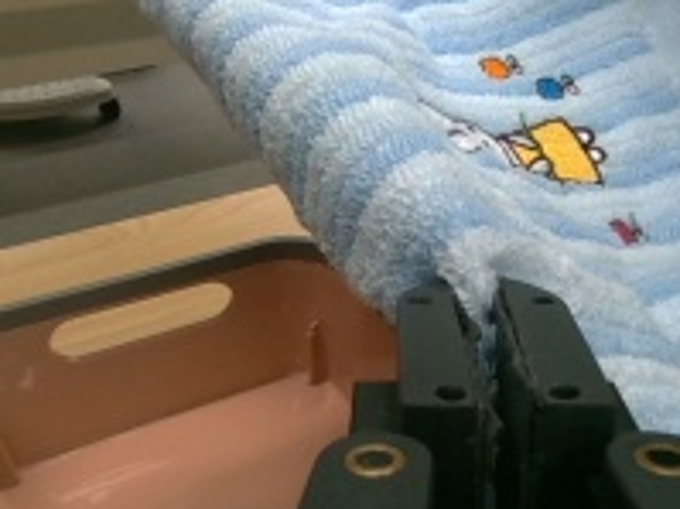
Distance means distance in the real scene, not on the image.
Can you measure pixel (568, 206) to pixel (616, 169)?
Roughly 2 centimetres in a straight line.
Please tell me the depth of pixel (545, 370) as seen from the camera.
Pixel (545, 370) sits about 8 centimetres away.
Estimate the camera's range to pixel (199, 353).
Roughly 37 centimetres from the viewpoint.
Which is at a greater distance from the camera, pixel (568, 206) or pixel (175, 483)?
Probably pixel (175, 483).
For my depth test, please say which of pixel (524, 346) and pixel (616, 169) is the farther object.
pixel (616, 169)
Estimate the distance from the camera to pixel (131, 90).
207 centimetres.
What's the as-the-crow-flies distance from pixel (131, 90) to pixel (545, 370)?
212 centimetres
